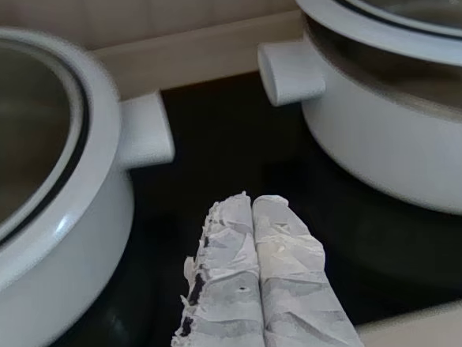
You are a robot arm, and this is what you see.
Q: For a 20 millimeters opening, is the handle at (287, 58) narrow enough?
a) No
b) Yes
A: a) No
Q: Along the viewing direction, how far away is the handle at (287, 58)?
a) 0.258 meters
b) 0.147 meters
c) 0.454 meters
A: c) 0.454 meters
